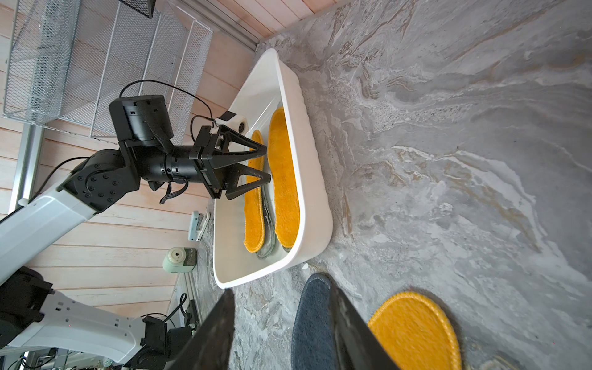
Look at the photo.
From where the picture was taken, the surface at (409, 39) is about 23.6 cm away.
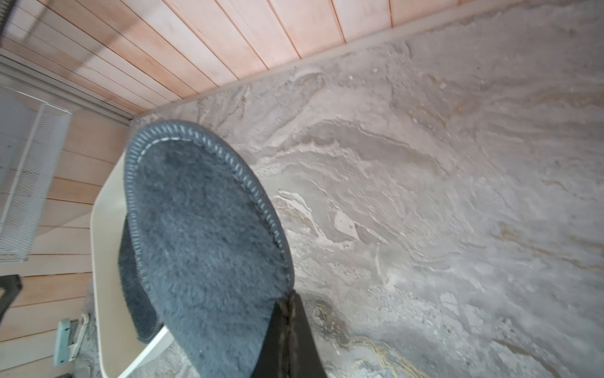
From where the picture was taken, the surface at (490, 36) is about 21.0 cm away.
